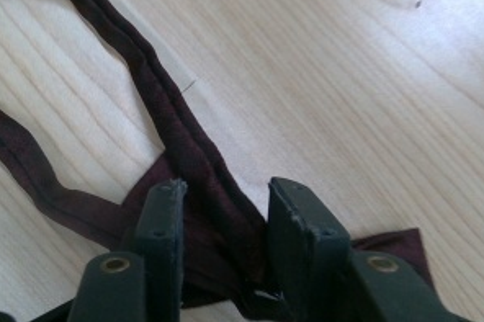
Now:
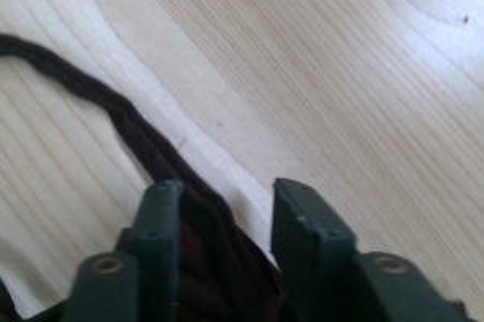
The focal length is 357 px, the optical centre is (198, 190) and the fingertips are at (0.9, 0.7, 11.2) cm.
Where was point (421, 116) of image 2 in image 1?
[376, 96]
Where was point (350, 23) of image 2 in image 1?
[308, 8]
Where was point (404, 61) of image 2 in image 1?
[360, 45]
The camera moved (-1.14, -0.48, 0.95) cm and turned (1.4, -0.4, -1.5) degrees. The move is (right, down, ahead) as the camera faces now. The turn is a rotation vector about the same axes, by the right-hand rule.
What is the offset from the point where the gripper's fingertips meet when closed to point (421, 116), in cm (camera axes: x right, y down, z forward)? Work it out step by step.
Same point in image 1: (376, 96)
Lens distortion: small
With the camera's turn undone = (376, 96) rotated by (-1.4, 0.4, 1.5) degrees = (380, 110)
Disparity in x = 380 - 421 = -41 px
Pixels from centre = 380 - 198 = 182 px
Depth = (focal length * move right - pixels from centre * move ahead) / disparity = (357 * (-1.14) - 182 * 0.95) / (-41) = (-406.98 - 172.9) / (-41) = -579.88 / (-41) = 14.1 cm
Right of the camera = (x - centre x) * depth / focal length = (421 - 198) * 14.1 / 357 = 8.8 cm
Down from the camera = (y - centre y) * depth / focal length = (116 - 190) * 14.1 / 357 = -2.9 cm
From the fingertips = (right, down, depth) - fingertips = (8.8, -2.9, 14.1) - (0.9, 0.7, 11.2) = (7.9, -3.6, 2.9) cm
Is that point where the fingertips would close? no
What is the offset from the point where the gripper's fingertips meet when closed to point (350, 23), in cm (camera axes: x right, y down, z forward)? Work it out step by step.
Same point in image 1: (308, 8)
Lens distortion: small
With the camera's turn undone = (308, 8) rotated by (-1.4, 0.4, 1.5) degrees = (314, 21)
Disparity in x = 314 - 350 = -36 px
Pixels from centre = 314 - 198 = 116 px
Depth = (focal length * move right - pixels from centre * move ahead) / disparity = (357 * (-1.14) - 116 * 0.95) / (-36) = (-406.98 - 110.2) / (-36) = -517.18 / (-36) = 14.4 cm
Right of the camera = (x - centre x) * depth / focal length = (350 - 198) * 14.4 / 357 = 6.1 cm
Down from the camera = (y - centre y) * depth / focal length = (23 - 190) * 14.4 / 357 = -6.7 cm
From the fingertips = (right, down, depth) - fingertips = (6.1, -6.7, 14.4) - (0.9, 0.7, 11.2) = (5.2, -7.4, 3.2) cm
Is that point where the fingertips would close? no
